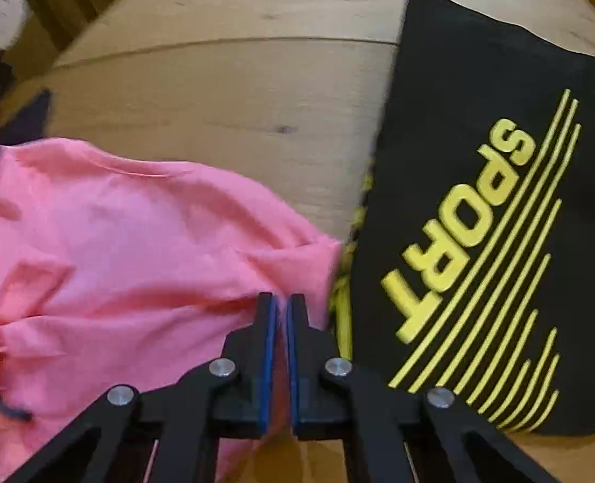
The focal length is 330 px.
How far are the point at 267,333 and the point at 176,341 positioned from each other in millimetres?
42

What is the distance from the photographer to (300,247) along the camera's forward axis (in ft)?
0.417

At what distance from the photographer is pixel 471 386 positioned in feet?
0.351

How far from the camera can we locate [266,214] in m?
0.130

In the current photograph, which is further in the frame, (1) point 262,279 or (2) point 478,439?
(1) point 262,279

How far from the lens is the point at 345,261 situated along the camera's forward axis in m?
0.134

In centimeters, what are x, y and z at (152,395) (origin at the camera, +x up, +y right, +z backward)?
(-4.0, -3.6, -7.1)

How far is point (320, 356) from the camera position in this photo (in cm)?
8.7

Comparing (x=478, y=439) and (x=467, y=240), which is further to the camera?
(x=467, y=240)

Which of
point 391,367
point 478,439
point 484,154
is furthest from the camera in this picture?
point 484,154

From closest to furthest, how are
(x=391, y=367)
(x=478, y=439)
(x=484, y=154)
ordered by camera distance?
1. (x=478, y=439)
2. (x=391, y=367)
3. (x=484, y=154)

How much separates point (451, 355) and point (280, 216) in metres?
0.088

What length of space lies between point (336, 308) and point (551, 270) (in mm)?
101

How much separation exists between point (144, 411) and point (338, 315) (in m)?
0.079

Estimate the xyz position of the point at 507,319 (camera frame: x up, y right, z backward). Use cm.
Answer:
(-3.4, 8.7, -11.5)

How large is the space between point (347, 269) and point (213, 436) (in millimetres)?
85

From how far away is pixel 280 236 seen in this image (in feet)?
0.424

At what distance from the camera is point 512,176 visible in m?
0.137

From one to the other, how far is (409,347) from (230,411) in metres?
0.075

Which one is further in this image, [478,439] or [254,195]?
[254,195]

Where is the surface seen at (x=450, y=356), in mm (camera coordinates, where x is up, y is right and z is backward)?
(-45, 59, -113)

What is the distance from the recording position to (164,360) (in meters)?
0.112

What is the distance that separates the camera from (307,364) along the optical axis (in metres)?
0.084
